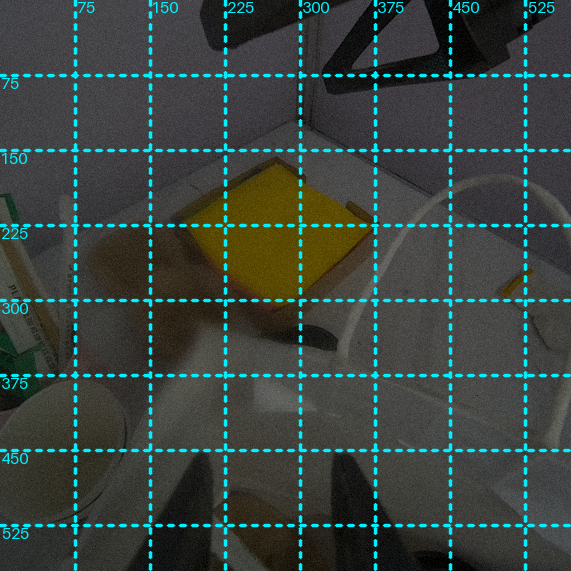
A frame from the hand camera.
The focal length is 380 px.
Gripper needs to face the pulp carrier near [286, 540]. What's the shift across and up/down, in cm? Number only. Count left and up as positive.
(-0.6, -24.0)

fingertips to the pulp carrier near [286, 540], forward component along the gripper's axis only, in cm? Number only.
11.6

